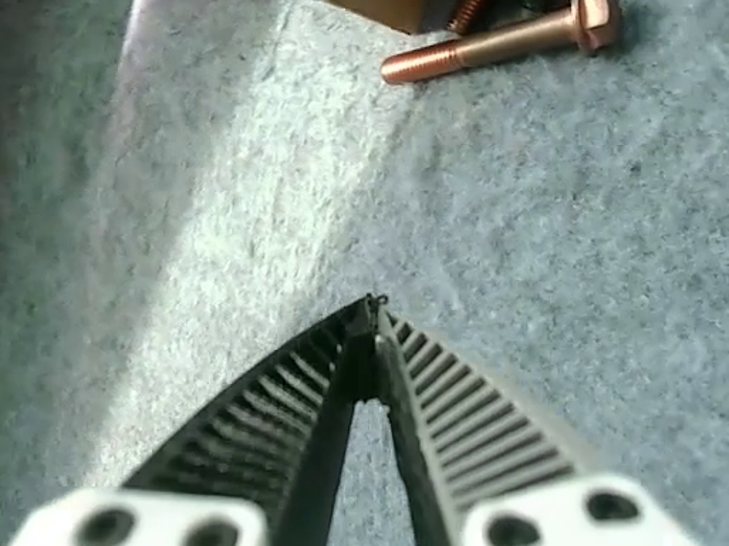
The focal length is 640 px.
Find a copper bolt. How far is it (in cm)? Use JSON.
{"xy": [589, 24], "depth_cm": 17.2}
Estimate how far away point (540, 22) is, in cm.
18.1
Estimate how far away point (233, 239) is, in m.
0.25
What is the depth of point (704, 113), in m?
0.17
